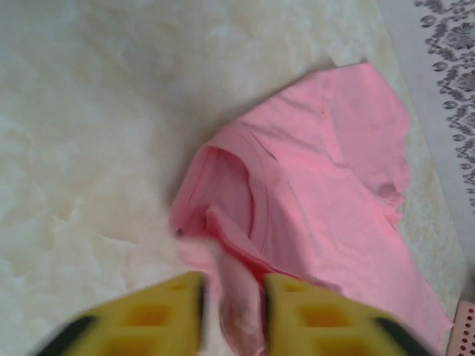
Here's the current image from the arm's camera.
Which direction and how far sideways to align the fingertips with the pink cloth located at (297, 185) in mm?
Right: 58 millimeters.
What is the forward (approach-axis) distance from the jaw tips to the pink cloth in mm?
169 millimeters.
